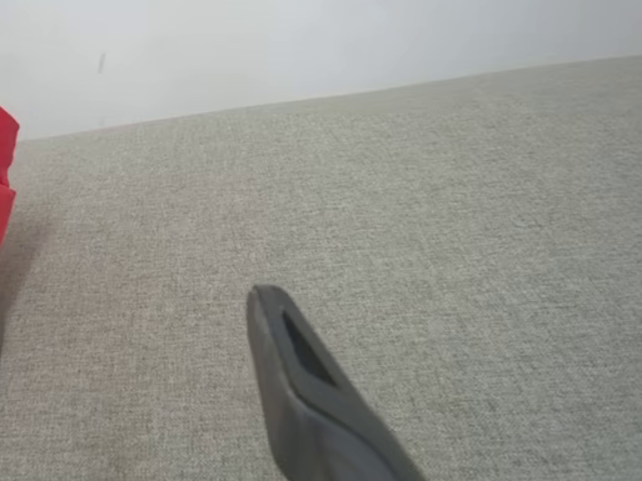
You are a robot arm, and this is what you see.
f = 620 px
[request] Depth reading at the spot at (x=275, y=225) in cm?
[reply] approx. 26.6 cm
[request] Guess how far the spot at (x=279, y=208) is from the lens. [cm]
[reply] approx. 27.7 cm
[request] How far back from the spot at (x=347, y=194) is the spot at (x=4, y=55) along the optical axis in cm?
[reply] approx. 20.1 cm
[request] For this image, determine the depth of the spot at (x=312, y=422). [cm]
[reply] approx. 8.4 cm
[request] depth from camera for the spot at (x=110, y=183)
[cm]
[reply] approx. 30.4 cm
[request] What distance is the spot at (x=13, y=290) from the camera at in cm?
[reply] approx. 22.9 cm
